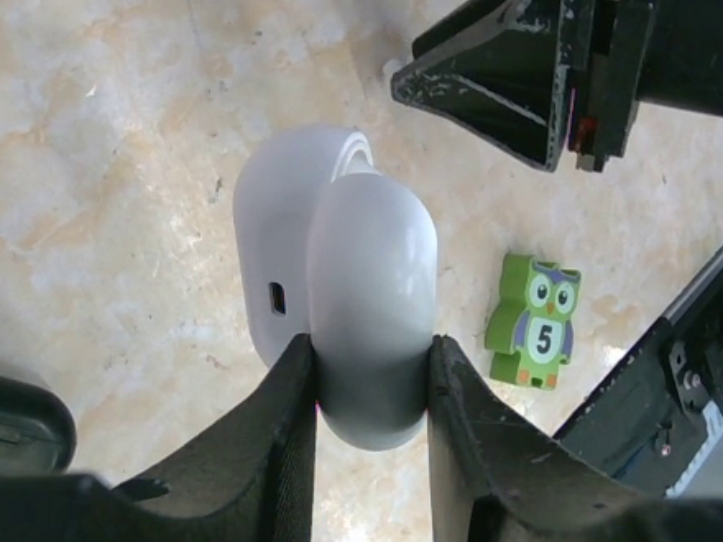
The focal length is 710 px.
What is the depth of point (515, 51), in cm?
26.1
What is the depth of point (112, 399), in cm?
26.3
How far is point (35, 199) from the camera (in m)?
0.242
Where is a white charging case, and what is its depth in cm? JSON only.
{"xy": [332, 222], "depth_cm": 12.2}
